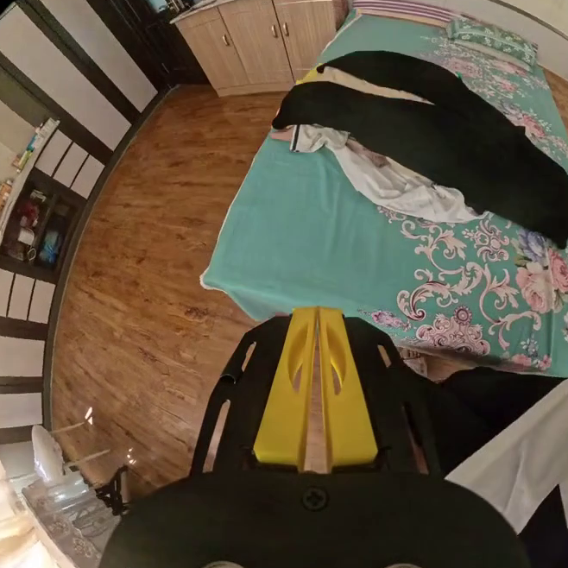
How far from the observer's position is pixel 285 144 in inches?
37.02

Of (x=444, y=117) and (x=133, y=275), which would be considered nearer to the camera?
(x=444, y=117)

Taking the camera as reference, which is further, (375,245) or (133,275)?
(133,275)

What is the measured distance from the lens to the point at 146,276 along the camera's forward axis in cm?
186.6

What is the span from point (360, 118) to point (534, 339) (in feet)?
3.415

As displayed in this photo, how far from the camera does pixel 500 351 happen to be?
54.9 cm

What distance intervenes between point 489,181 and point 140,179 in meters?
2.899

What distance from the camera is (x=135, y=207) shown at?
2155 millimetres

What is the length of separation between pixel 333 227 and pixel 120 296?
1.970m

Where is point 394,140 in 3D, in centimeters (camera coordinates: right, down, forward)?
(38.2, -54.3, 75.1)

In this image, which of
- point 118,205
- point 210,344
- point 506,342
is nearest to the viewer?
point 506,342

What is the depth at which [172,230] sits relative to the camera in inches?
75.69

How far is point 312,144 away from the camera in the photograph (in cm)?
87.6

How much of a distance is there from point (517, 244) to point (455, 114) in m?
0.584

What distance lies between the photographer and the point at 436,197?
702 millimetres

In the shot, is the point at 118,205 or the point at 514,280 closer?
the point at 514,280

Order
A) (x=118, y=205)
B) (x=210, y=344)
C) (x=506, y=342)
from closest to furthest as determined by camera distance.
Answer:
(x=506, y=342) < (x=210, y=344) < (x=118, y=205)

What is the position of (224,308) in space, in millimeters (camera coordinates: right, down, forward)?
(-402, 160, 1613)

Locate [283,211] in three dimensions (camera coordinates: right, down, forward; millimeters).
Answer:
(-5, -260, 848)

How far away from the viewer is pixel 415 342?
0.649 meters

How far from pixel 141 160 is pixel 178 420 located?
8.842 feet

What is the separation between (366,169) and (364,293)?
45.3 centimetres

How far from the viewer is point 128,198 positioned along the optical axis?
88.20 inches
